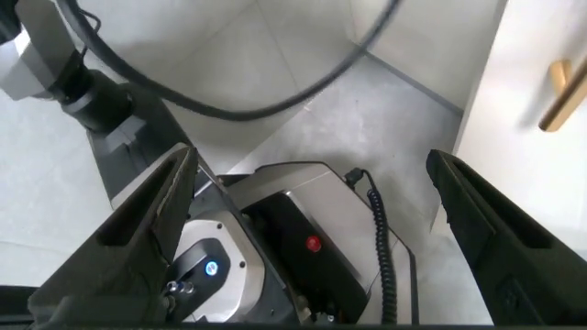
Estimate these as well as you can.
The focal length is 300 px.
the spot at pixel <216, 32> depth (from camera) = 634 mm
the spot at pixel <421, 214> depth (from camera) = 739 mm
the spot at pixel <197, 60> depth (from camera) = 658 mm
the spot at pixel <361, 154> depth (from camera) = 868 mm
